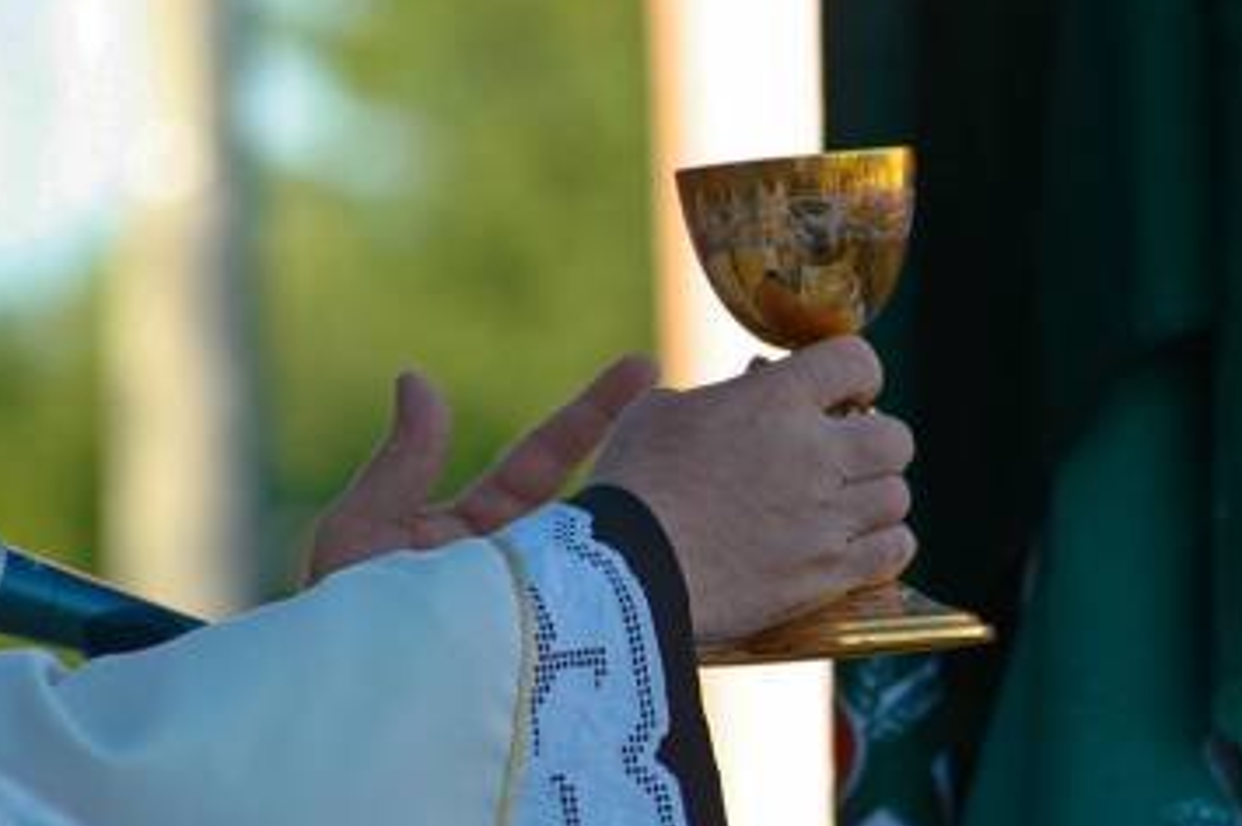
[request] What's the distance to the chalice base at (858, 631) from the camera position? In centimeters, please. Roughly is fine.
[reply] 207
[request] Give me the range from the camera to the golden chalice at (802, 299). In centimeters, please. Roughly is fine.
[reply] 216
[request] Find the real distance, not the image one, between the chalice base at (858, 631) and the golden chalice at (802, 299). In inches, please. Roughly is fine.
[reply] 7
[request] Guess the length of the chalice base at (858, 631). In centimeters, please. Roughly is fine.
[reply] 12
